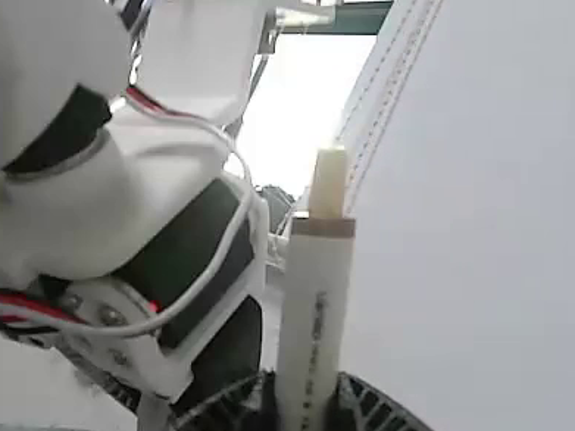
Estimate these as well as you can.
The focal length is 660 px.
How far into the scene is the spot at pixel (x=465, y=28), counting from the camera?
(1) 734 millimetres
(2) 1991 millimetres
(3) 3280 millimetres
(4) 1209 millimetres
(1) 734 millimetres
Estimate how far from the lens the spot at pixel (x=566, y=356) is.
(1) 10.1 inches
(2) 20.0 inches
(2) 20.0 inches
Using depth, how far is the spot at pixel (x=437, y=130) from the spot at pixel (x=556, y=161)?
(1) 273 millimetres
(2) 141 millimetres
(2) 141 millimetres
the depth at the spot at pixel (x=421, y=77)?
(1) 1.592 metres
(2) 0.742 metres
(2) 0.742 metres
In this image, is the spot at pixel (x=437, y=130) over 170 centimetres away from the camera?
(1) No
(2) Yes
(1) No
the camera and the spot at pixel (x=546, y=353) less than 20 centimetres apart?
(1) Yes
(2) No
(2) No
